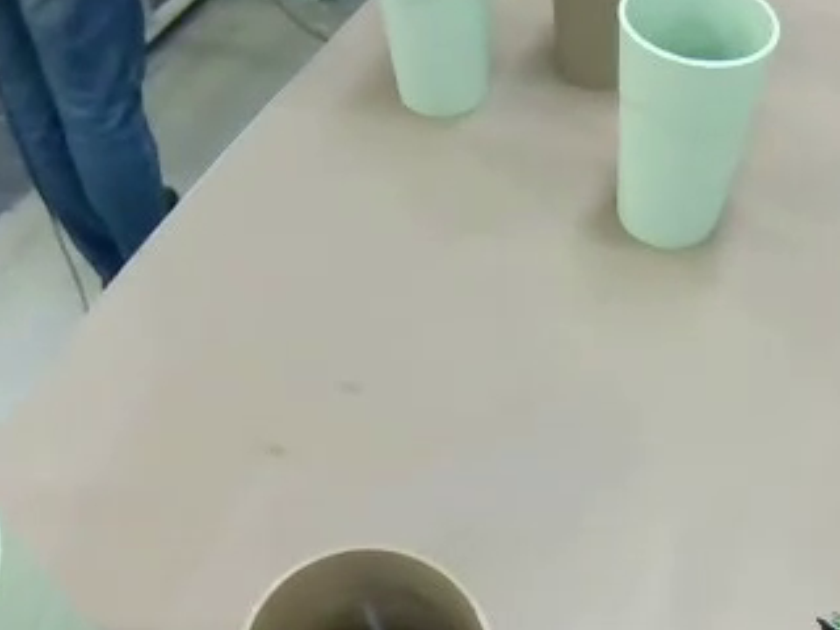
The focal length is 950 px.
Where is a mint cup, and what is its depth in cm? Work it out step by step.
Location: (702, 32)
Endpoints: (621, 110), (753, 112)
Size in pixels = √((753 − 621)² + (112 − 110)²) = 132 px
Physical size ≈ 7.4 cm
Depth = focal length × physical size ÷ size in pixels = 950 × 7.4 ÷ 132 = 53.3 cm
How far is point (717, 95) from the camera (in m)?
0.477
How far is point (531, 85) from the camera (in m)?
0.694
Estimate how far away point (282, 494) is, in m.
0.514
